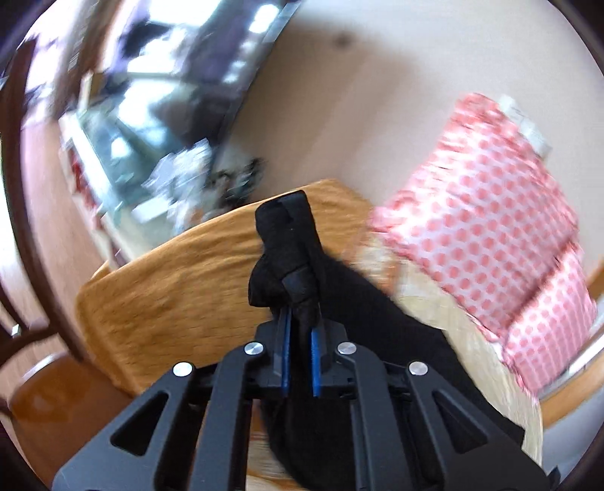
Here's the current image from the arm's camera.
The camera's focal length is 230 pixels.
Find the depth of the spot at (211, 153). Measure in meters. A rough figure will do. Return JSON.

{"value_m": 0.56}

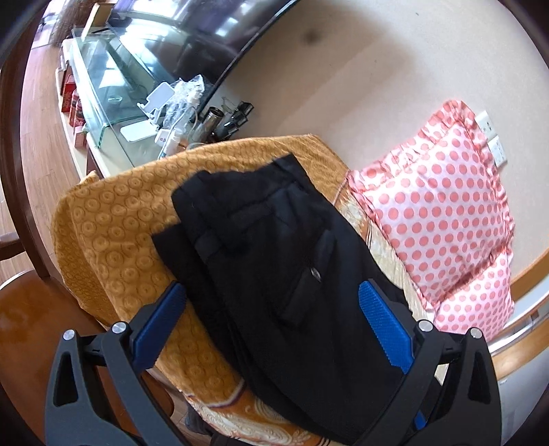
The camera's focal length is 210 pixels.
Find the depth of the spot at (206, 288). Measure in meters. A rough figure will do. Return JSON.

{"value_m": 0.11}

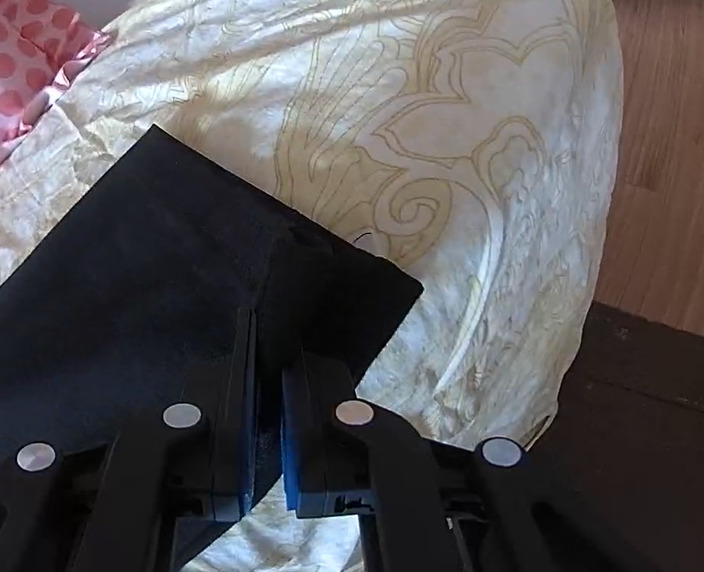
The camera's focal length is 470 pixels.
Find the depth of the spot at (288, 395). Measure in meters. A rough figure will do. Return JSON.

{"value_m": 0.09}

